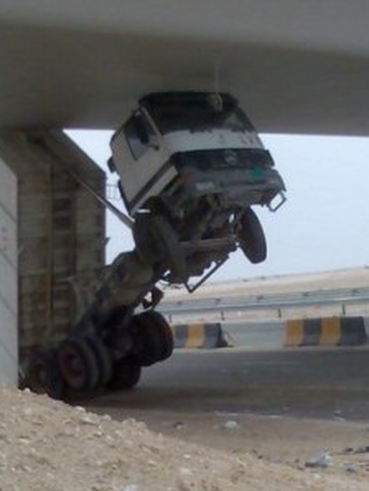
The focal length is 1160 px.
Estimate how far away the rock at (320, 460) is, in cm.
1160.2
